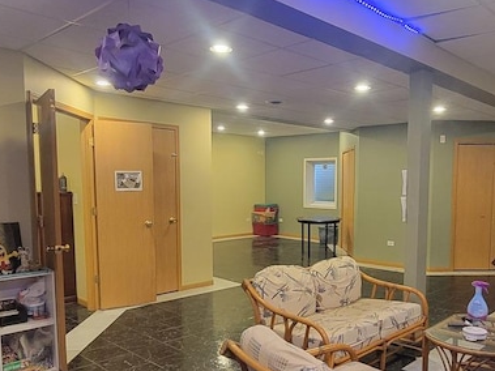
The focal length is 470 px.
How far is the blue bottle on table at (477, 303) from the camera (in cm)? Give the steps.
Edges: (478, 280), (478, 321)
Physical size: about 26.4 cm
Size in pixels = 321 - 280 = 41 px
Depth = focal length * physical size / size in pixels = 470 * 26.4 / 41 = 302.6 cm
